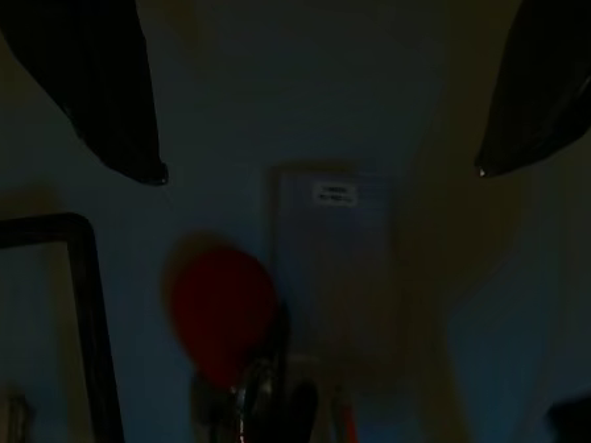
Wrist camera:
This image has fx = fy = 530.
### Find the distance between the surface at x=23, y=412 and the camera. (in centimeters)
Approximately 16.2 cm.

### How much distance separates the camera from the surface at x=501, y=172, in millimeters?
Approximately 103 mm.

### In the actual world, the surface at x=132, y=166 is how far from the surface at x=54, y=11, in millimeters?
Approximately 34 mm.

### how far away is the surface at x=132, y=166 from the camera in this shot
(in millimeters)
Approximately 95 mm.

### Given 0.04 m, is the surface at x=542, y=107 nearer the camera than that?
No.

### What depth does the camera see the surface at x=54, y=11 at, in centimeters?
Approximately 6.6 cm.

